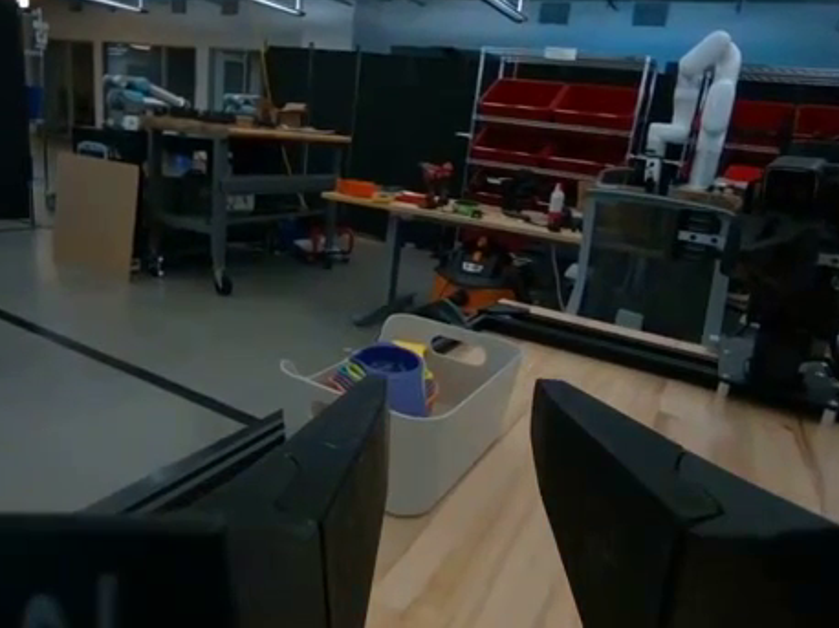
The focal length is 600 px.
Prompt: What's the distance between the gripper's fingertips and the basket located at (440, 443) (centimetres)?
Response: Approx. 29.6 centimeters

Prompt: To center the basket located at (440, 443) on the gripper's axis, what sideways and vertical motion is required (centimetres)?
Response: Right 0.6 centimeters, down 16.8 centimeters

